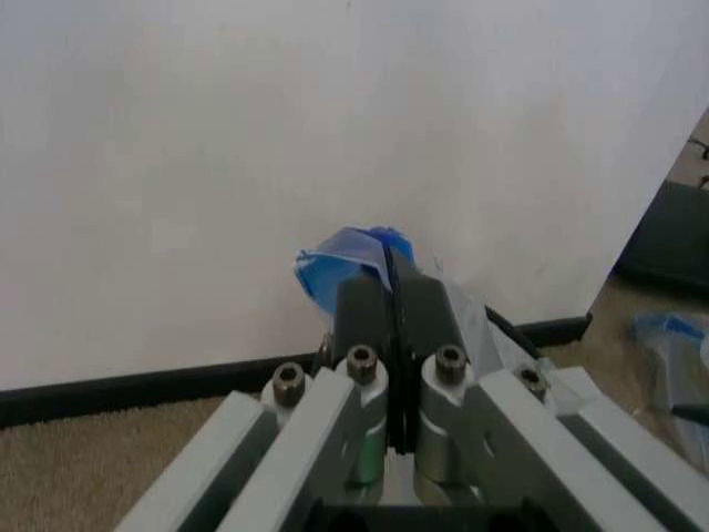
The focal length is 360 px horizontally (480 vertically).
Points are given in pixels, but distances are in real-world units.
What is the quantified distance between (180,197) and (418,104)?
0.267 meters

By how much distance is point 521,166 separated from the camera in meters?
0.477

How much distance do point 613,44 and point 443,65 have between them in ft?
0.718

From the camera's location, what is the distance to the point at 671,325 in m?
0.743

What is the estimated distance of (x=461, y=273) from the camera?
0.550 metres

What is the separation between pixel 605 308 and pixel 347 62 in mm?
803

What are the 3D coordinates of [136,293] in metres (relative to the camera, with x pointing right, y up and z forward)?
(-0.253, -0.022, 0.424)

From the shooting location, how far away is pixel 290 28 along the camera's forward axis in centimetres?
32.7

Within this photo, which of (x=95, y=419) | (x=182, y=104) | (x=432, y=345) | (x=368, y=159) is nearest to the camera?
(x=432, y=345)

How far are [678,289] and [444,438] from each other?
3.727 ft

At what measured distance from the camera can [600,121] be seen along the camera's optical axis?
47.5 centimetres

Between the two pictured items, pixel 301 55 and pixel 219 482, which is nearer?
pixel 219 482

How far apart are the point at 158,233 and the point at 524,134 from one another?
445 mm

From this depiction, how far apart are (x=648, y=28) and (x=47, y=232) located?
2.262 ft

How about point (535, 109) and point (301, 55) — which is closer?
point (301, 55)

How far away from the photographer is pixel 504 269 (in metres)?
0.572

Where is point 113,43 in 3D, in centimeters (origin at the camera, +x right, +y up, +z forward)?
(-19.9, 14.1, 30.0)

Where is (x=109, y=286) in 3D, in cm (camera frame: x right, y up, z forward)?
(-27.7, -1.5, 41.0)

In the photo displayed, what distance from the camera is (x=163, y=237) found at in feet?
1.302

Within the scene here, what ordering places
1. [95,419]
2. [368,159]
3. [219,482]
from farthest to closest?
1. [95,419]
2. [368,159]
3. [219,482]

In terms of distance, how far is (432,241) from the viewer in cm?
50.1

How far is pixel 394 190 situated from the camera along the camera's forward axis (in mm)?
443
